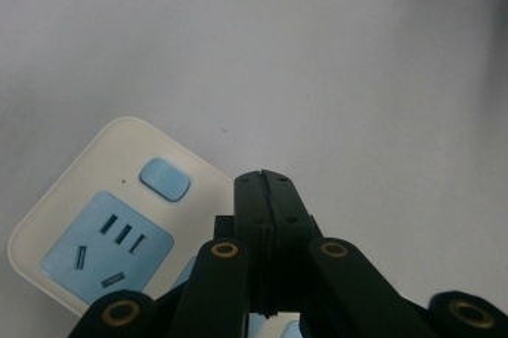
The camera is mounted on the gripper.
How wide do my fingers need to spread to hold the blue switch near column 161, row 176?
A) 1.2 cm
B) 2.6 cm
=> A
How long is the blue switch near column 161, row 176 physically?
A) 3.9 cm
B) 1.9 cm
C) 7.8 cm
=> B
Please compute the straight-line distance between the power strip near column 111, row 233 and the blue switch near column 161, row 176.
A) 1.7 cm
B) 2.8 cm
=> B
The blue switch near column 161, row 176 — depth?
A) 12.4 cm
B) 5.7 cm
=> A
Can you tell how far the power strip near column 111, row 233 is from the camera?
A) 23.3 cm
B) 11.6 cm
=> B
